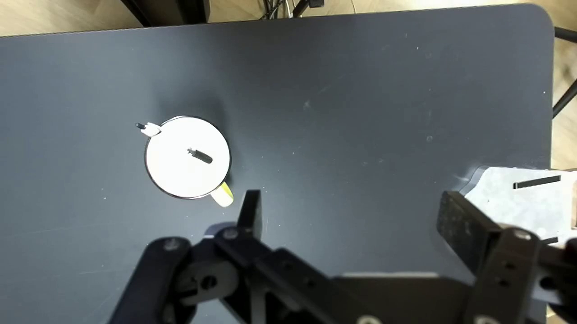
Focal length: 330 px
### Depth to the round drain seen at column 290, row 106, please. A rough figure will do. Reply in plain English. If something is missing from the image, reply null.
null

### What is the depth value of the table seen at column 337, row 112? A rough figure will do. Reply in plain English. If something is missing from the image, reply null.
Relative to the camera, the table seen at column 337, row 112 sits at a depth of 0.49 meters.

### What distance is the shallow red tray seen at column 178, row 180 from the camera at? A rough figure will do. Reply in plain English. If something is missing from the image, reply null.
null

